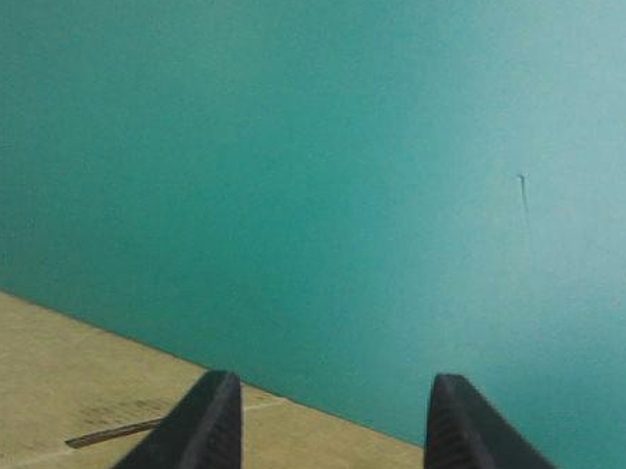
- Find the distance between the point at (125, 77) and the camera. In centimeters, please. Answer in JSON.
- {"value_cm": 32.6}
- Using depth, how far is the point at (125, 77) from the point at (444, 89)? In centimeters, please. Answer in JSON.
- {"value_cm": 15.3}
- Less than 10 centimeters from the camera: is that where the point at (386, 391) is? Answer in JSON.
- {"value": false}
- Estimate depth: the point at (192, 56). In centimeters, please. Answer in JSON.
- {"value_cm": 31.1}
